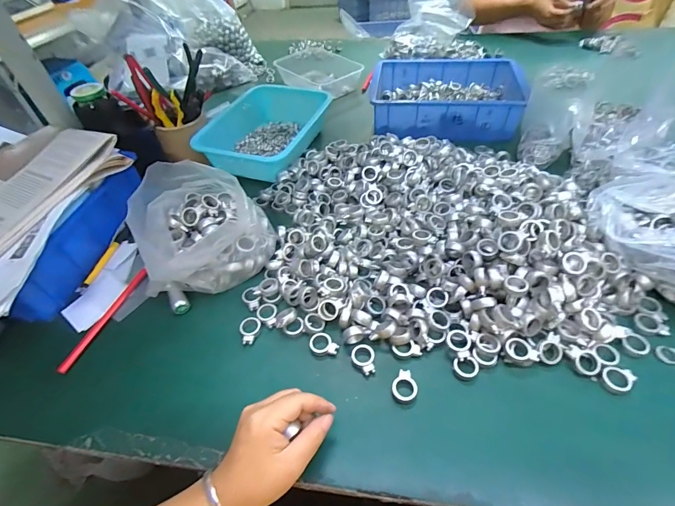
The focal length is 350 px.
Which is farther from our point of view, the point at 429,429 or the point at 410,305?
the point at 410,305

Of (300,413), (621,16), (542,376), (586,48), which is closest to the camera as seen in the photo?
(300,413)

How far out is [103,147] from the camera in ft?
1.656

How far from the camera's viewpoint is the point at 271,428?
0.293 m

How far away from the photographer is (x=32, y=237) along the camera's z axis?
16.97 inches

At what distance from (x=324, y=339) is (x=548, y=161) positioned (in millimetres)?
498

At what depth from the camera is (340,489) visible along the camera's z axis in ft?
1.054

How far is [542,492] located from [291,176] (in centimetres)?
52.8

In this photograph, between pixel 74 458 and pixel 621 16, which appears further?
pixel 621 16

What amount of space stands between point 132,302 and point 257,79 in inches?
28.05

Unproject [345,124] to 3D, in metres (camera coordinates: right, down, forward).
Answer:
(0.020, -0.331, 0.889)

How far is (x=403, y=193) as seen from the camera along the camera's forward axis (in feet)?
1.732

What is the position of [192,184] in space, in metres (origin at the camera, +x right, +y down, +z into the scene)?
(-0.211, -0.099, 0.503)

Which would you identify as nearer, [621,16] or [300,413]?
[300,413]

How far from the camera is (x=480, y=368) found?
38.3 centimetres

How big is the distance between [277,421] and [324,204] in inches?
14.16

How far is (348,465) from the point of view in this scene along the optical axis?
0.335m

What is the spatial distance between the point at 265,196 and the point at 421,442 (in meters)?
0.430

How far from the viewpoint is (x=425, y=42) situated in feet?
2.968

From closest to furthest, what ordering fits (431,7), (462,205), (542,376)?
(542,376), (462,205), (431,7)

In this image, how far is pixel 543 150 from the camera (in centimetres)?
59.7

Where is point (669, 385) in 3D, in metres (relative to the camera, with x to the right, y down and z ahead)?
(0.344, 0.138, 0.359)

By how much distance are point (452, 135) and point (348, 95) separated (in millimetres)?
304
